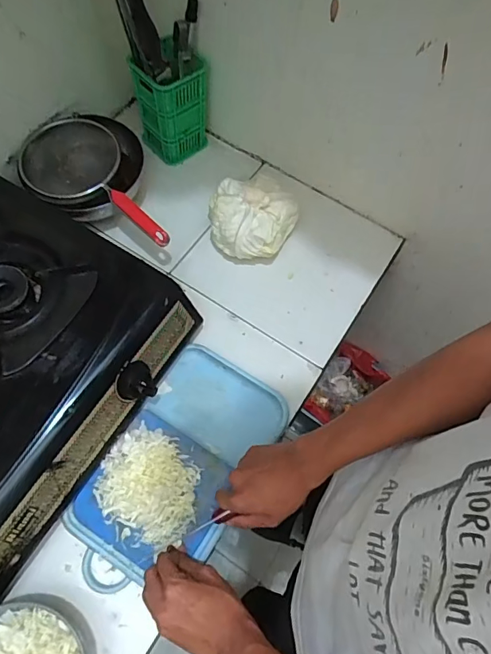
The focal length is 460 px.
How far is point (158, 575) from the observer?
51.2 centimetres

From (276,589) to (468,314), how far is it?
93.8 centimetres

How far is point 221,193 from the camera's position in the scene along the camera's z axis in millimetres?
767

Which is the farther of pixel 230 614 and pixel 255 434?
pixel 255 434

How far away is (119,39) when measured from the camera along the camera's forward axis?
838mm

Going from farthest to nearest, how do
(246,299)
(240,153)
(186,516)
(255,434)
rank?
(240,153) → (246,299) → (255,434) → (186,516)

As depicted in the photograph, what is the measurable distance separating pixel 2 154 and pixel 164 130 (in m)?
0.268

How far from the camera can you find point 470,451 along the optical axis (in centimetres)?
33.6

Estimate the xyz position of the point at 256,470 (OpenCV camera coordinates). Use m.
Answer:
(0.013, 0.168, 0.532)

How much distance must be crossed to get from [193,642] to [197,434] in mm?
255

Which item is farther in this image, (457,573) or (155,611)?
(155,611)

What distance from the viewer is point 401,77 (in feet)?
2.000

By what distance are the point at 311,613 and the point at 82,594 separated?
304 mm

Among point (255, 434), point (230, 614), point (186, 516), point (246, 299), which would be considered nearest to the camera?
point (230, 614)

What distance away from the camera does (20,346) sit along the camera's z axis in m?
0.582

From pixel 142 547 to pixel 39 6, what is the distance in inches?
30.32

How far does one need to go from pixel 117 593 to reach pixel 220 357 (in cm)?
34.6

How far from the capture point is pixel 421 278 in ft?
2.924

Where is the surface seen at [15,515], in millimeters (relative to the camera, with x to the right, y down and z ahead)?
(-268, 219, 531)

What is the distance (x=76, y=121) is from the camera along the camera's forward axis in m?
0.766

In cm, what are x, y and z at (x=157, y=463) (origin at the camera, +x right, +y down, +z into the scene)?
(-11.7, 18.1, 60.4)

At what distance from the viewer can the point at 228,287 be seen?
76.9cm

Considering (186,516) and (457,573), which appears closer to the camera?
(457,573)
